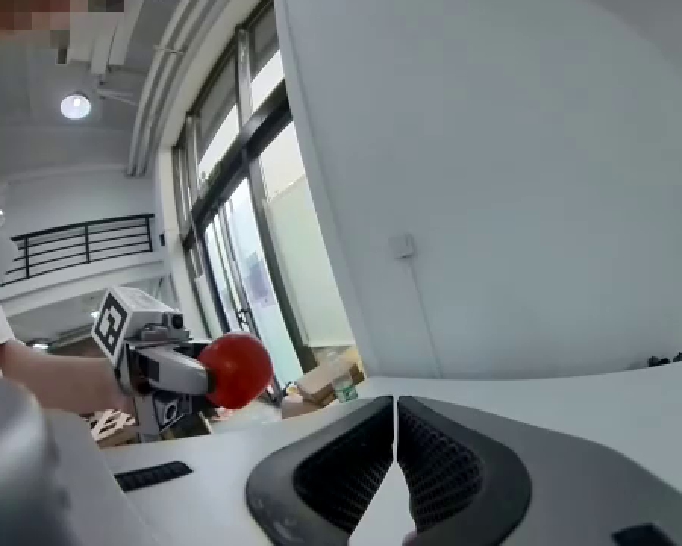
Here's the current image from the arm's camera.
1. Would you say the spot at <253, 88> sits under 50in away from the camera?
nope
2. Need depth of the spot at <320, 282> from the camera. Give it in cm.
Its depth is about 157.8cm.
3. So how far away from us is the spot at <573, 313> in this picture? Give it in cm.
45.2cm from the camera.
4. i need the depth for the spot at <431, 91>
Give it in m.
Roughly 0.639m from the viewpoint.
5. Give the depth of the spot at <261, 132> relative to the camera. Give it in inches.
I'd estimate 69.5in.
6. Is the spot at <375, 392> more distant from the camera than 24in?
yep
